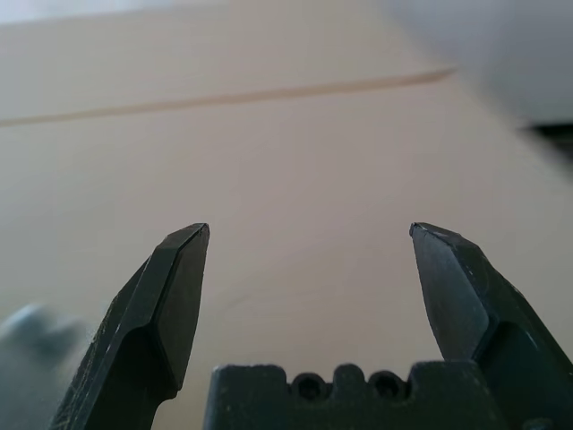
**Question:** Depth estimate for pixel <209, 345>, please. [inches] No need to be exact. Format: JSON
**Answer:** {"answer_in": 8}

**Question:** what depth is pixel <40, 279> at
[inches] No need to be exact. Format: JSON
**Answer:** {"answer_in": 10}

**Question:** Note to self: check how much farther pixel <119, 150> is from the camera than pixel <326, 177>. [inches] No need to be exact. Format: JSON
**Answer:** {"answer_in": 3}

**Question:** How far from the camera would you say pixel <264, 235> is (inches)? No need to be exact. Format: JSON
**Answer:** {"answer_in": 11}

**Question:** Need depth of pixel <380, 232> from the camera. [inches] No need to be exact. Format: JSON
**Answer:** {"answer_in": 10}

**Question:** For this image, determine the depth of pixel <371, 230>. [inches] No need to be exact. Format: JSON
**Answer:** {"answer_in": 10}

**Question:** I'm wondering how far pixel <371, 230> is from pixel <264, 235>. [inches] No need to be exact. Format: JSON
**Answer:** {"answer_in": 3}

